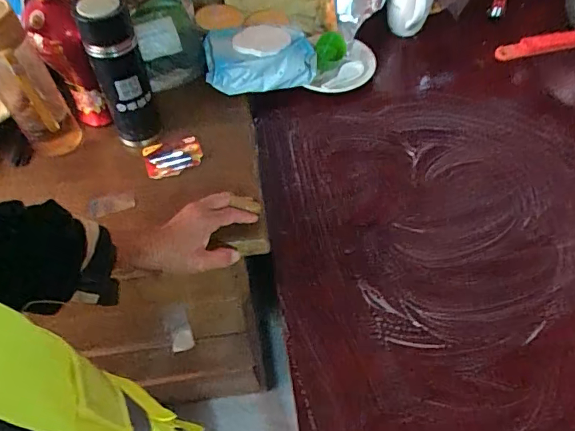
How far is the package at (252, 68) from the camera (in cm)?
75.7
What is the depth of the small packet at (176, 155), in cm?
66.8
